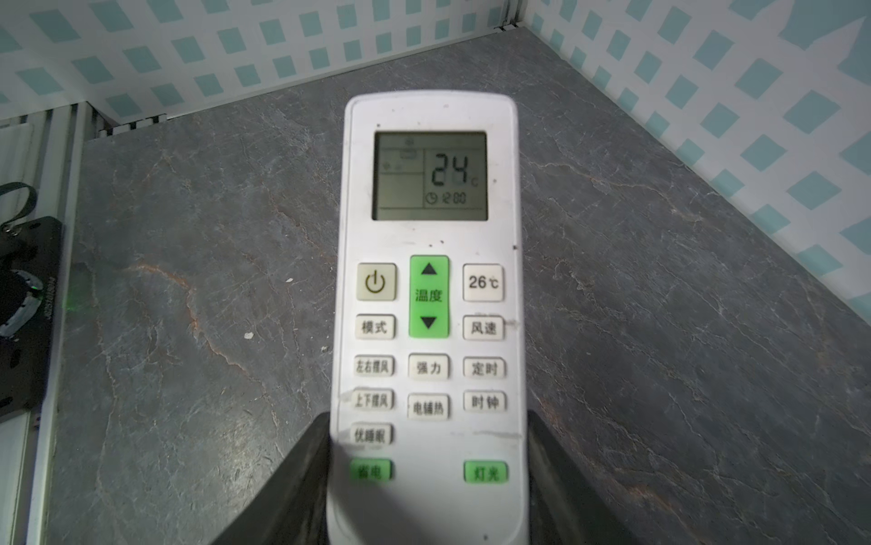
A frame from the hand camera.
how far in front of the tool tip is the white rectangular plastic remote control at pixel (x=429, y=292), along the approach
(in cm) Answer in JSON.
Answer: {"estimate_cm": 1.3}
